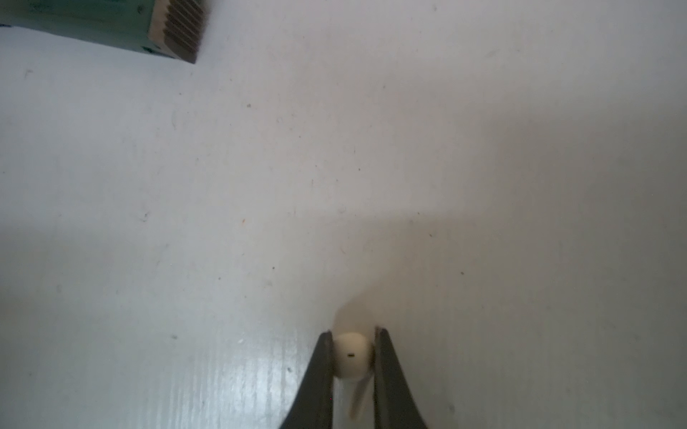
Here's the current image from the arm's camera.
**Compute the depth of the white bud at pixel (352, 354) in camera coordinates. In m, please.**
Approximately 0.093 meters

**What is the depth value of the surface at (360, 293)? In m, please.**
Approximately 0.103 meters

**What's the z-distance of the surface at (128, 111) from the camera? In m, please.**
Approximately 0.120 meters

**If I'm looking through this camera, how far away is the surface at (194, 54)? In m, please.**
Approximately 0.119 meters

